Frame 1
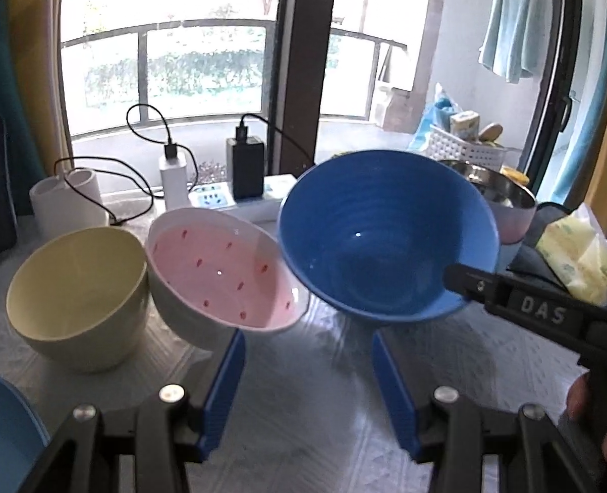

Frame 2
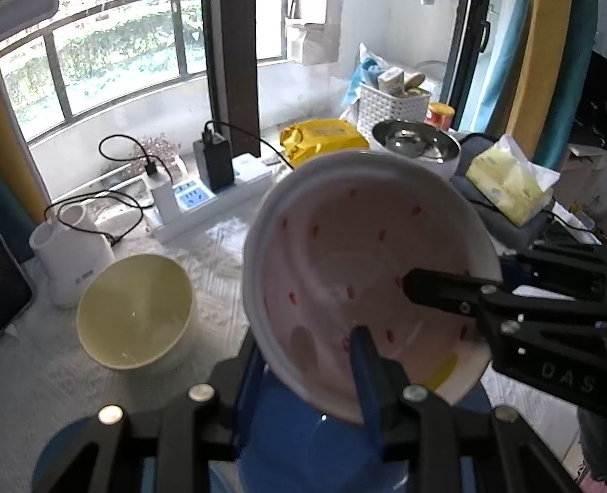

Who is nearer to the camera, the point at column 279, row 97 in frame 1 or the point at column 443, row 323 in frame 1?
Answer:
The point at column 443, row 323 in frame 1
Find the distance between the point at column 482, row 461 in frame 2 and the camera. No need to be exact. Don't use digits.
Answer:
Six centimetres
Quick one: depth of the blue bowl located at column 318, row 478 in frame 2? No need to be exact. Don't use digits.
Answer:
Eighteen centimetres
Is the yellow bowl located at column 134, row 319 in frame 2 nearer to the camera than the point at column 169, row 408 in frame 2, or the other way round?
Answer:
The point at column 169, row 408 in frame 2
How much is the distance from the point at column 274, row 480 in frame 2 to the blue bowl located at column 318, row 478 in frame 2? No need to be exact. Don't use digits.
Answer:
Five centimetres
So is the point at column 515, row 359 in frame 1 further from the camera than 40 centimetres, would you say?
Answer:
No
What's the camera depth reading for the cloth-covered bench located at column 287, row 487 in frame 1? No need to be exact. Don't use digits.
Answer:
Fourteen centimetres
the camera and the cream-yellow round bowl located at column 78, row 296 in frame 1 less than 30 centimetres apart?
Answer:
Yes
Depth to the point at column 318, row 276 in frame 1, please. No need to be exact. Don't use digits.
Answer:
Twenty-four centimetres
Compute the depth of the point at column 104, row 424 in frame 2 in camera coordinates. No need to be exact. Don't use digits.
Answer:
Six centimetres
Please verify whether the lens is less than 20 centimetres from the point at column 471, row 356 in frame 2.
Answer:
Yes
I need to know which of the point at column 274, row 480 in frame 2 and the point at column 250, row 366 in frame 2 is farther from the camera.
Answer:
The point at column 274, row 480 in frame 2
